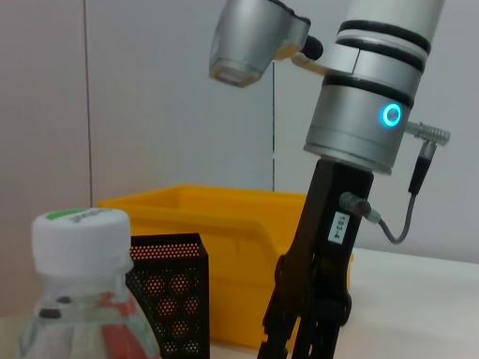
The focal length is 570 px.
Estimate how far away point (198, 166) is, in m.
0.74
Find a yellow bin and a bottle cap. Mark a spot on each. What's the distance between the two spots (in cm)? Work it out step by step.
Yellow bin: pixel (246, 226), depth ≈ 47.8 cm
Bottle cap: pixel (78, 242), depth ≈ 18.2 cm
Offset in the image plane ≈ 6.0 cm
Depth offset = 47.8 - 18.2 = 29.6 cm
Straight-line distance = sqrt(offset in the image plane^2 + depth offset^2) = sqrt(6.0^2 + 29.6^2) = 30.2 cm
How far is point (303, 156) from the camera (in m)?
0.91
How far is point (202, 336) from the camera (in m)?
0.41
